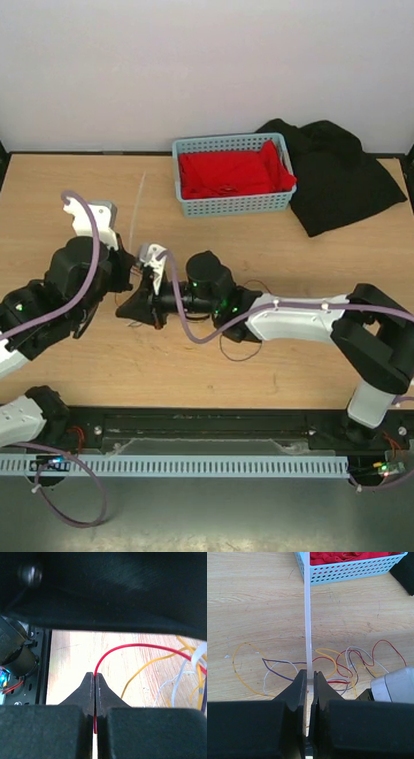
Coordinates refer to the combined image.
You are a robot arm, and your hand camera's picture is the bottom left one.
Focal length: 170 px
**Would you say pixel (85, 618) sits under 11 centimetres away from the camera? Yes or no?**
yes

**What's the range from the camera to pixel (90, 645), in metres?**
0.383 metres

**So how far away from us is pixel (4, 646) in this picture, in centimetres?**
26.8 centimetres

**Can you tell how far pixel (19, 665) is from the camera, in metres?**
0.328 metres

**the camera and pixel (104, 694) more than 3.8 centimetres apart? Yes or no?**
yes

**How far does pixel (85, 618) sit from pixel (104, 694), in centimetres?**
5.8 centimetres

